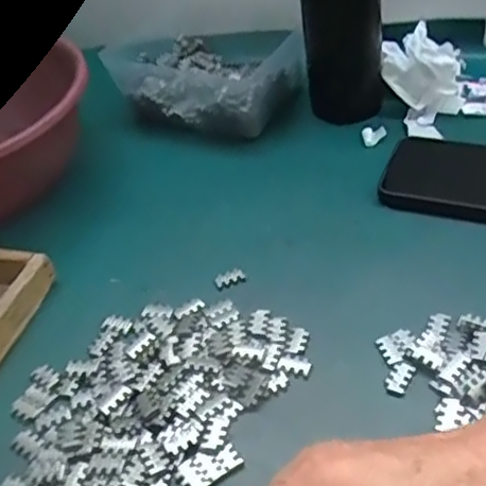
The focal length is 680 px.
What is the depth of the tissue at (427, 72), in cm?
58.8
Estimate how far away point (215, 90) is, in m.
0.606
